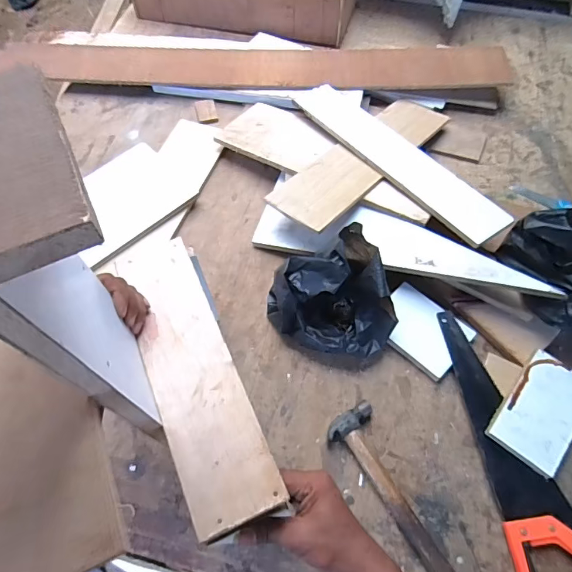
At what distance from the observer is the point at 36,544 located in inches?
10.49

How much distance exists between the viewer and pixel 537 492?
0.590 meters

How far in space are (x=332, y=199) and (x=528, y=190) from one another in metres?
0.427

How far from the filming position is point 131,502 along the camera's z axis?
59.6 centimetres

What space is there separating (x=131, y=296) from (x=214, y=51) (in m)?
0.811

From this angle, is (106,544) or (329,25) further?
(329,25)

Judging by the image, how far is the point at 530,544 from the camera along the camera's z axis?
562 mm

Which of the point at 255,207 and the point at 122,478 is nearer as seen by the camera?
the point at 122,478

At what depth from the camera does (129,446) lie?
63.7cm

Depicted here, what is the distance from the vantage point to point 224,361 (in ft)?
1.521

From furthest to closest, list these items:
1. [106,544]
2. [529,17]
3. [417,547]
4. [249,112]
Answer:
[529,17] > [249,112] > [417,547] > [106,544]

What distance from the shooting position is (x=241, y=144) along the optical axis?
34.25 inches

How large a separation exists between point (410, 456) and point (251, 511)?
0.322m

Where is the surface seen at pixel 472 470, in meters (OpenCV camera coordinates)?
(0.268, 0.265, 0.617)

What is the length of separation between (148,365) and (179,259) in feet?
0.463

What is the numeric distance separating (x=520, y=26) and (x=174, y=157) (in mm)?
981

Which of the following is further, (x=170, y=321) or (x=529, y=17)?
(x=529, y=17)

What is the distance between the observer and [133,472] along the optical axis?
2.029 feet

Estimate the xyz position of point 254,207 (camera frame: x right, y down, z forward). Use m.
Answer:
(-0.063, -0.155, 0.853)

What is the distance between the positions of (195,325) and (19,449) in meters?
0.222

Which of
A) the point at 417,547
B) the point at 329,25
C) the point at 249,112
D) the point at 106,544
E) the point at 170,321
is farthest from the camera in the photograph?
the point at 329,25

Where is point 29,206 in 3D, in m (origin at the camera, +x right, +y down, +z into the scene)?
(-0.115, -0.036, 0.193)

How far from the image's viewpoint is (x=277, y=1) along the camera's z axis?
3.386ft
